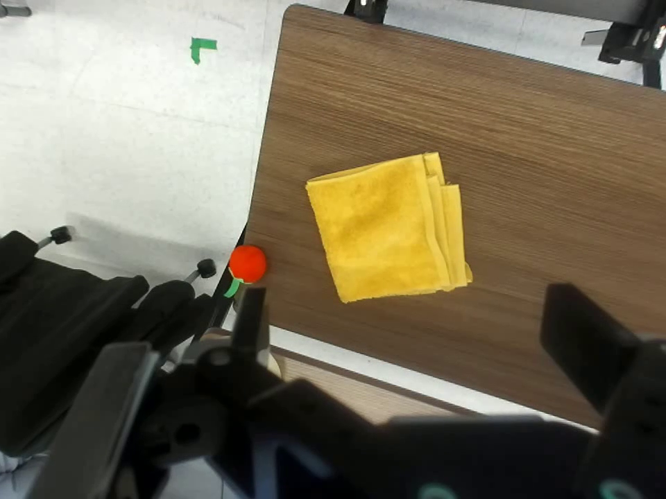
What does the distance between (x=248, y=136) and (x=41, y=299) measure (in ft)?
2.352

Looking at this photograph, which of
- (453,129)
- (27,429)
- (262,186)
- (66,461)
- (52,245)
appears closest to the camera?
(66,461)

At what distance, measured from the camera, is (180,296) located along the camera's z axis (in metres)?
1.453

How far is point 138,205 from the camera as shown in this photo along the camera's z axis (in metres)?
1.587

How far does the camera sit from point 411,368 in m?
0.760

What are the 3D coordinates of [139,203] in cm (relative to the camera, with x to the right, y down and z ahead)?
(-60.5, -14.5, 158.1)

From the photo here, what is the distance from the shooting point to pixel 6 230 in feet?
5.688

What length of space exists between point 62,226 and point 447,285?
146.1cm

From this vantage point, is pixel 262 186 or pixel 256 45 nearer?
pixel 262 186

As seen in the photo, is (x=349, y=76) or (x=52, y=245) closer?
(x=349, y=76)

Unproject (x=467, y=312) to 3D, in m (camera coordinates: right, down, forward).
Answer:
(0.184, 0.086, 0.705)

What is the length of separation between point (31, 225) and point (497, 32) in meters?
1.549

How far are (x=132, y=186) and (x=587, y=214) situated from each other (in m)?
1.331

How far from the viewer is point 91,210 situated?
1.628 meters

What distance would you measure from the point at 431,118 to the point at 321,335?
355mm

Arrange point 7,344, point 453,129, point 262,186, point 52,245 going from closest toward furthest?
point 453,129 → point 262,186 → point 7,344 → point 52,245

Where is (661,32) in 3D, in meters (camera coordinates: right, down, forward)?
(0.350, -0.231, 0.552)

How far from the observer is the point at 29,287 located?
4.617 feet

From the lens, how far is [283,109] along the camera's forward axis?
0.651 m

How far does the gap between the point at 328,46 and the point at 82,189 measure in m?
1.272

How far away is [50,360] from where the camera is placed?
120.8cm

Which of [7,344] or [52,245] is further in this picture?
[52,245]

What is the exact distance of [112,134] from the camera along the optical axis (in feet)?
4.919
